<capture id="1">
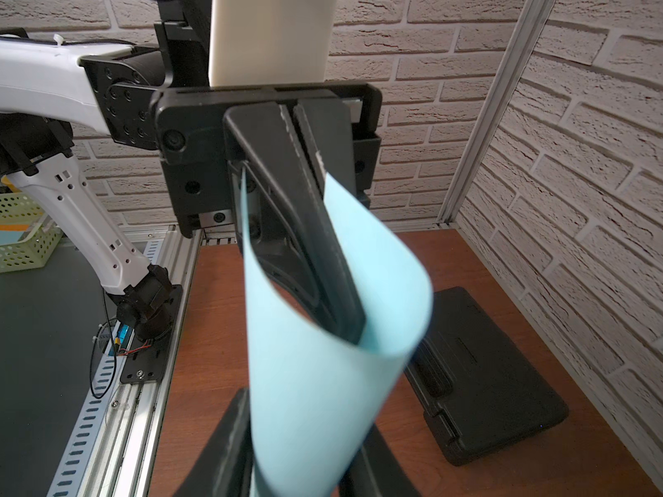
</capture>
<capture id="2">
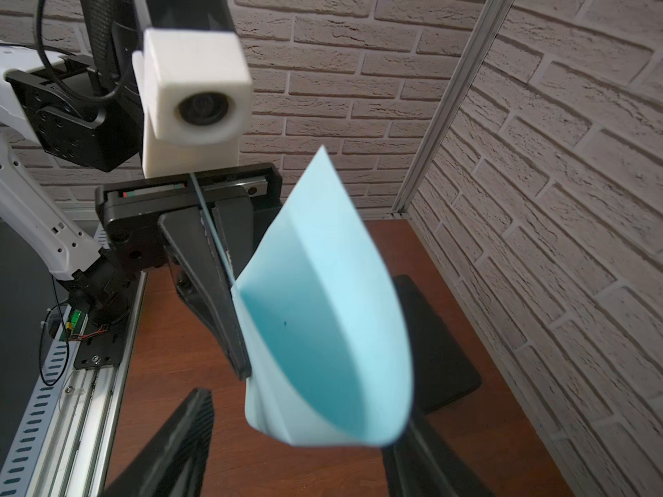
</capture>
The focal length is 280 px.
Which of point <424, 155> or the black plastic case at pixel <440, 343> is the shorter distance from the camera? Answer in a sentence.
Of point <424, 155> and the black plastic case at pixel <440, 343>, the camera is closer to the black plastic case at pixel <440, 343>.
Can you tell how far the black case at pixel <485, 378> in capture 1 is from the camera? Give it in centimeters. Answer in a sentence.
By my estimate, the black case at pixel <485, 378> in capture 1 is 45.6 cm from the camera.
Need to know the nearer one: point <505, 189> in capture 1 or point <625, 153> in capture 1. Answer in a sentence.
Of point <625, 153> in capture 1 and point <505, 189> in capture 1, the one nearer the lens is point <625, 153> in capture 1.
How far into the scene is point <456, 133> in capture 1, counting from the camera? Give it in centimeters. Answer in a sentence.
Point <456, 133> in capture 1 lies at roughly 74.1 cm from the camera.
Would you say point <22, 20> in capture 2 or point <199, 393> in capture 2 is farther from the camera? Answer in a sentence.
From the camera's viewpoint, the farther of point <22, 20> in capture 2 and point <199, 393> in capture 2 is point <22, 20> in capture 2.
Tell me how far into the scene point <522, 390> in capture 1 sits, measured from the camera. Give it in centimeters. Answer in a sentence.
Along the camera's viewing axis, point <522, 390> in capture 1 is 45.1 cm out.
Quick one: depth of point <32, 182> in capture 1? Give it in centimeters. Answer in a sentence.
Point <32, 182> in capture 1 lies at roughly 30.2 cm from the camera.
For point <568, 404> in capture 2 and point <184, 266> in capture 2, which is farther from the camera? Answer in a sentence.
Comparing point <568, 404> in capture 2 with point <184, 266> in capture 2, the object at greater depth is point <568, 404> in capture 2.
